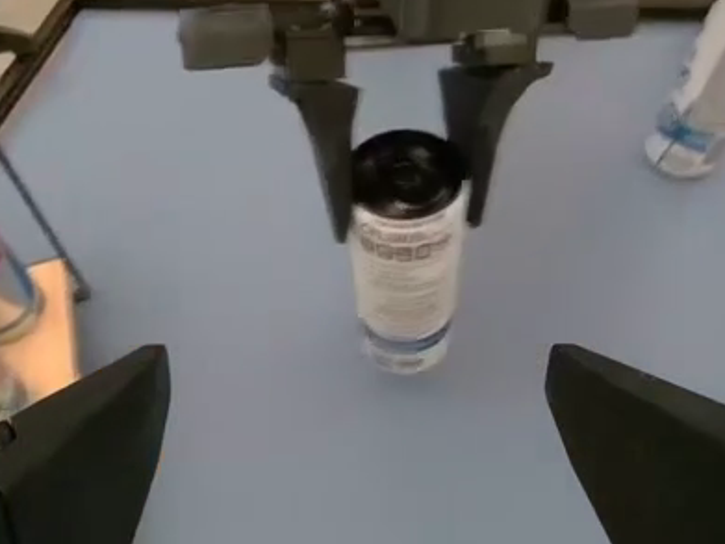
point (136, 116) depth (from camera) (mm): 597
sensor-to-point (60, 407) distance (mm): 75
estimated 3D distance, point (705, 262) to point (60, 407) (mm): 529
